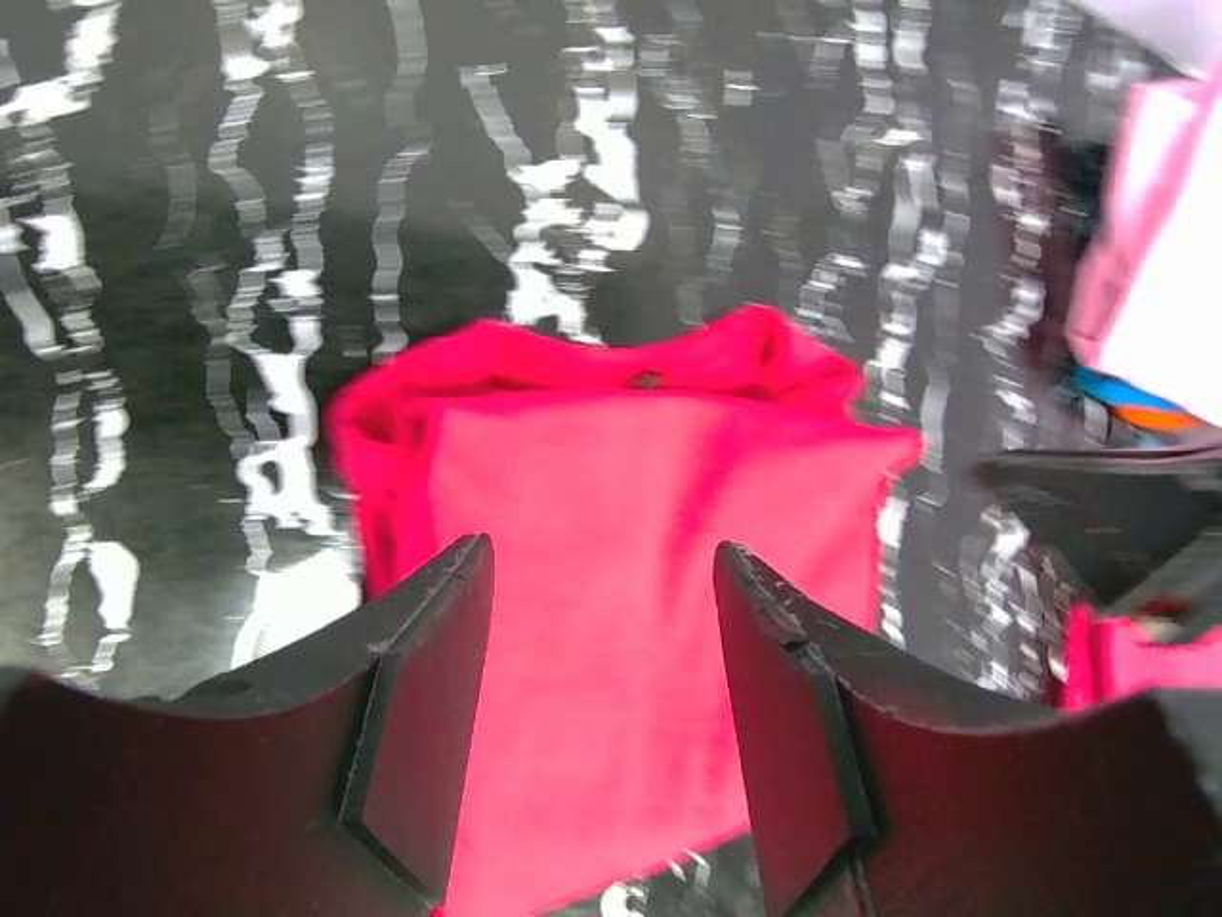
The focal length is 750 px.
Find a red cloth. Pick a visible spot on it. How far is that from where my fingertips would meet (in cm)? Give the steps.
Where the fingertips would meet: at (604, 562), depth ≈ 14.9 cm
Red cloth: at (604, 463), depth ≈ 28.1 cm
Ahead = object depth - fingertip depth = 28.1 - 14.9 = 13.2 cm
Right of the fingertips ≈ -0.2 cm
Down from the fingertips ≈ -2.0 cm
Total distance = sqrt(ahead^2 + right^2 + down^2) = sqrt(13.2^2 + (-0.2)^2 + (-2.0)^2) = 13.4 cm
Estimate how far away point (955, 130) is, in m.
0.439
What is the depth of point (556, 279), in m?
0.302
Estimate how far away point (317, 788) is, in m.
0.061
